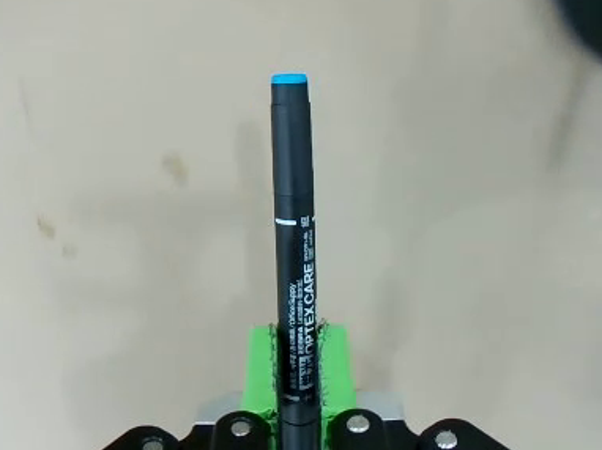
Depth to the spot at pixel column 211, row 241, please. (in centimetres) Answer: 21.5
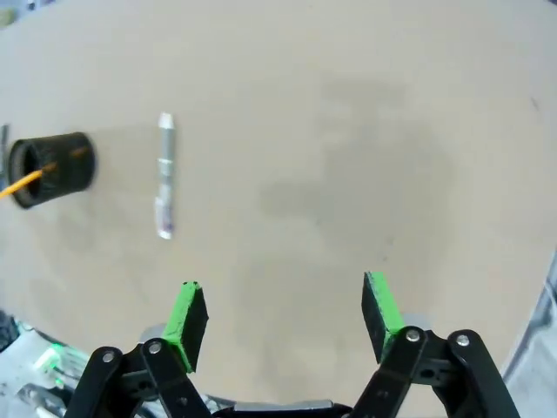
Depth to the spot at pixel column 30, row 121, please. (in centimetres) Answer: 36.1
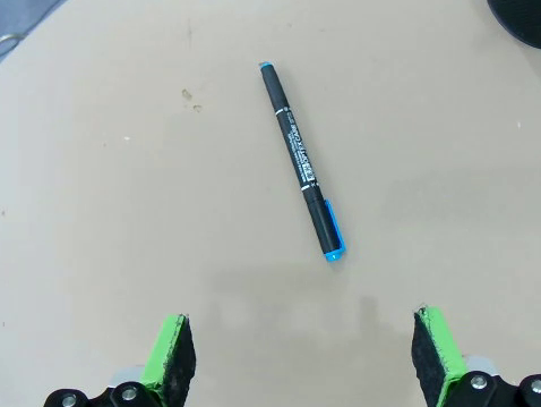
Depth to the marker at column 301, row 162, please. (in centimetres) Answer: 24.3
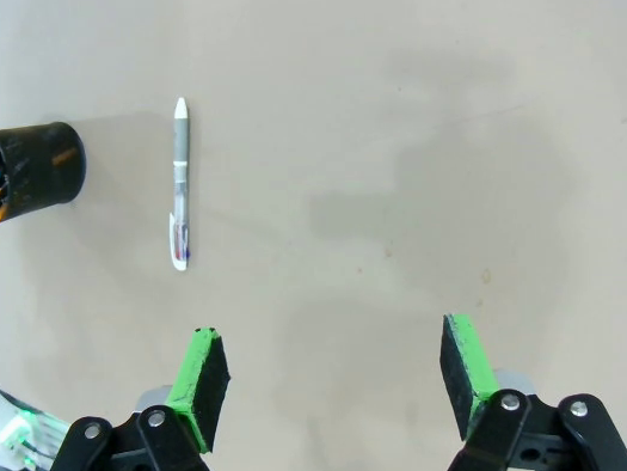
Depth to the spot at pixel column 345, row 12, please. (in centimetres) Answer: 28.8
